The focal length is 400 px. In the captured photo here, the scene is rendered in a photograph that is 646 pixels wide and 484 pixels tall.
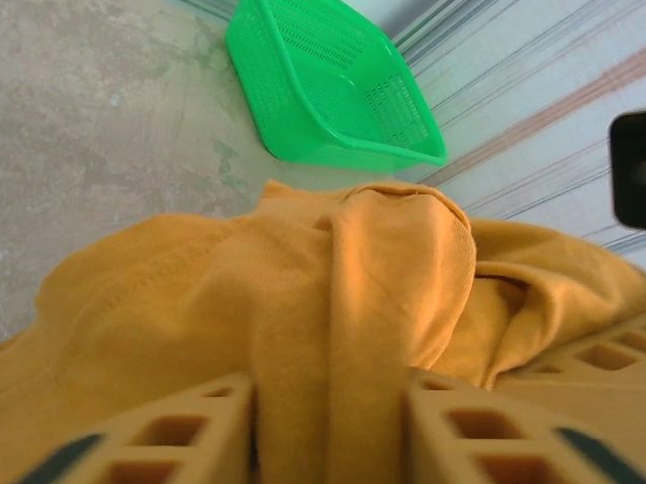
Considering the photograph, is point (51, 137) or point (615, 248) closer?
point (51, 137)

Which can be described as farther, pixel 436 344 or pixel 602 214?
pixel 602 214

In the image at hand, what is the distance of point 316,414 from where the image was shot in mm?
78

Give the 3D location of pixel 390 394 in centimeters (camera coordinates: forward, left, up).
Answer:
(7.7, -1.3, -3.0)

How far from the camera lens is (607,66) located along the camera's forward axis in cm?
57.7

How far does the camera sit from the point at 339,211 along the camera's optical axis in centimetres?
9.9

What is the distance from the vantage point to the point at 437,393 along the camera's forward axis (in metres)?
0.076

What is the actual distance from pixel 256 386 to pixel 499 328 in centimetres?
7.2

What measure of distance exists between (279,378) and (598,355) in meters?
0.083

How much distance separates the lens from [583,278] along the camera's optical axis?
0.133 meters

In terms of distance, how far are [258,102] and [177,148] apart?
125mm

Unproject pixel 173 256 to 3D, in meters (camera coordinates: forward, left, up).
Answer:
(0.113, 0.043, -0.004)

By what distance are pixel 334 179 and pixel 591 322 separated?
46.2cm

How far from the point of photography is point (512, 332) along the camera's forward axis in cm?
11.0

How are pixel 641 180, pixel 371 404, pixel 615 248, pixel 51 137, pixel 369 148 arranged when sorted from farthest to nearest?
pixel 615 248 > pixel 369 148 > pixel 51 137 > pixel 641 180 > pixel 371 404

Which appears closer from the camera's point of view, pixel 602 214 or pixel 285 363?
pixel 285 363

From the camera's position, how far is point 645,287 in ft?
0.443

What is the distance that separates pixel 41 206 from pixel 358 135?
0.495 m

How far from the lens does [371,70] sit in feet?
2.330

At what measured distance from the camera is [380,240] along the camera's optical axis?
9.6 cm

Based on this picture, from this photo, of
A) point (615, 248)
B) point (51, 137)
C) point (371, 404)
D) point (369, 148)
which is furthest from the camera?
point (615, 248)

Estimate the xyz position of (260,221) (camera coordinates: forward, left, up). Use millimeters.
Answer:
(108, 17, 6)

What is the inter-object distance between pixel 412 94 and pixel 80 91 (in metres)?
0.527
